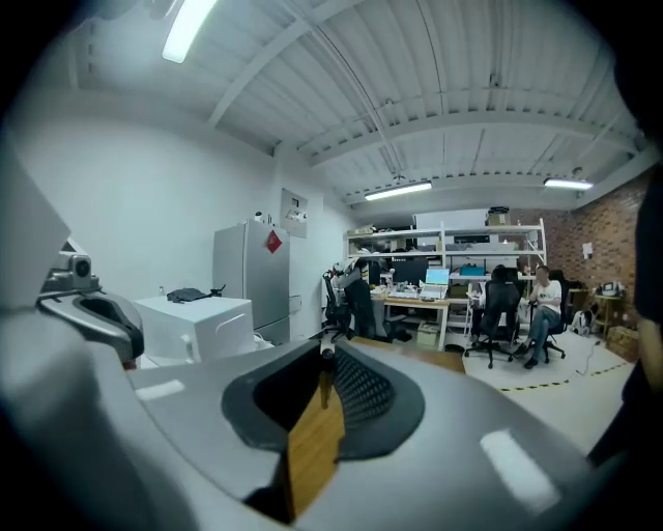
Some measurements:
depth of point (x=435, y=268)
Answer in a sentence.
The distance between the lens and point (x=435, y=268) is 2.397 m.
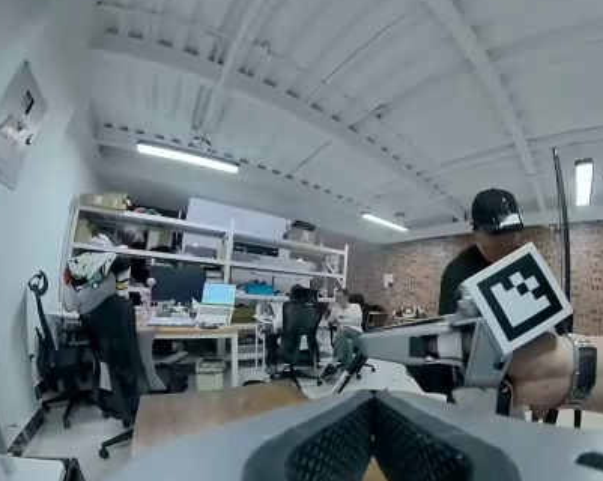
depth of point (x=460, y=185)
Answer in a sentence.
The distance between the lens and point (x=460, y=185) is 2.978 m.
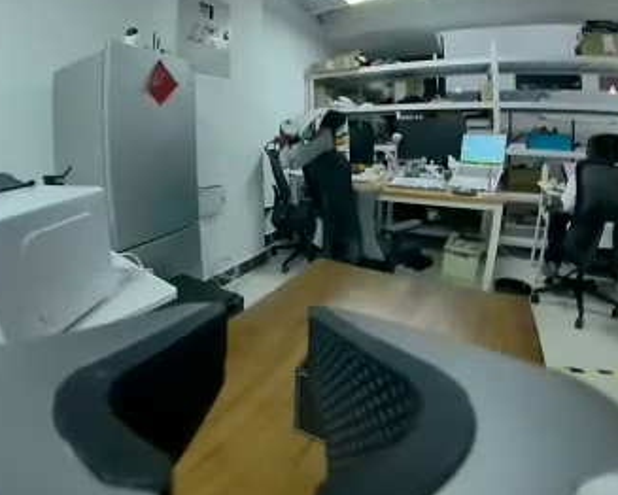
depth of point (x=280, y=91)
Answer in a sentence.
The distance between the lens and point (x=280, y=91) is 2.453 m.
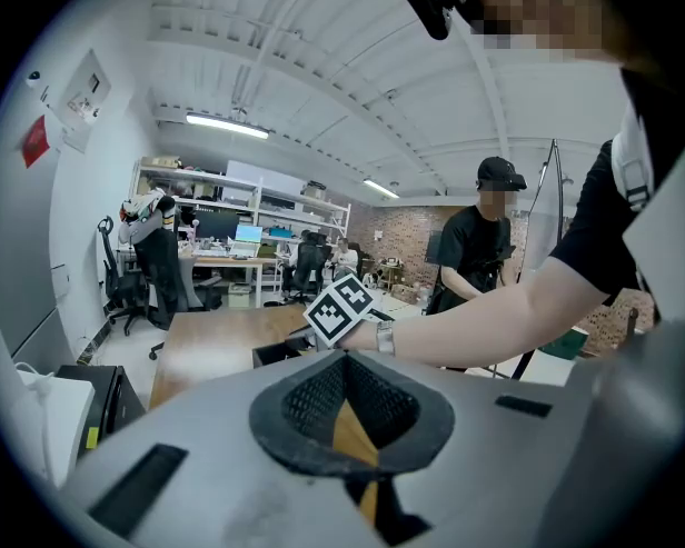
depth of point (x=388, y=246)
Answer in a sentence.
The distance between the lens and point (x=388, y=246) is 4.962 m.
